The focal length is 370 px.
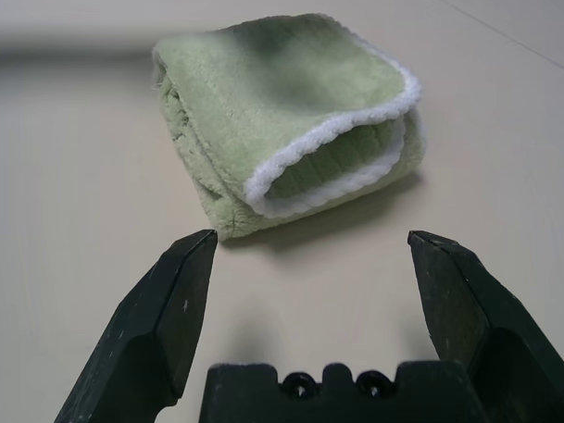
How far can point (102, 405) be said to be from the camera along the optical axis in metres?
0.061

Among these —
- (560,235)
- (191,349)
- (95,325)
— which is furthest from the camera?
(560,235)

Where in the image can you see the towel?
[278, 118]

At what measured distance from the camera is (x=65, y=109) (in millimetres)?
211

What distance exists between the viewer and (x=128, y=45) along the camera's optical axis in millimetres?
262

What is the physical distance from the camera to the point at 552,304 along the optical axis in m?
0.165

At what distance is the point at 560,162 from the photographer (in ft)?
0.751

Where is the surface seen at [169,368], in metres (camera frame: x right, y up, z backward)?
(-0.024, -0.034, -0.077)

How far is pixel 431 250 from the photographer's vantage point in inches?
3.99

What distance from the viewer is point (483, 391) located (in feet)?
0.265

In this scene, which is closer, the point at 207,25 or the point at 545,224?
the point at 545,224

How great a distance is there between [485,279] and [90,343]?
0.438 feet

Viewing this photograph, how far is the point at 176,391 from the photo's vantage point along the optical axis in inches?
3.23

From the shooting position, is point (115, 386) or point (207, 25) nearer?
point (115, 386)

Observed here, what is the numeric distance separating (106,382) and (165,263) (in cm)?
3.2

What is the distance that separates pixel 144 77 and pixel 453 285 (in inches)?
8.99

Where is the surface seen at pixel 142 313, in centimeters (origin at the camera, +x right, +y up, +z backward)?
(-2.9, -2.1, -7.5)
